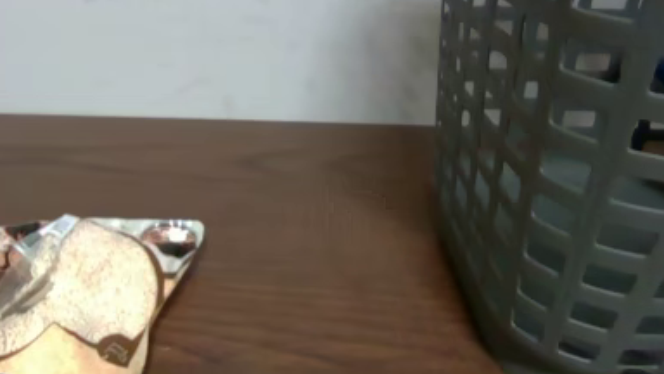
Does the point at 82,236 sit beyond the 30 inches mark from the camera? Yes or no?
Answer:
No
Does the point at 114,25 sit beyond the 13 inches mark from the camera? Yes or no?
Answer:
Yes
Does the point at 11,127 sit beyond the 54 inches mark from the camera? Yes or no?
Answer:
No
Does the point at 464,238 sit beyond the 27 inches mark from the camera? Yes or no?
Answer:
No
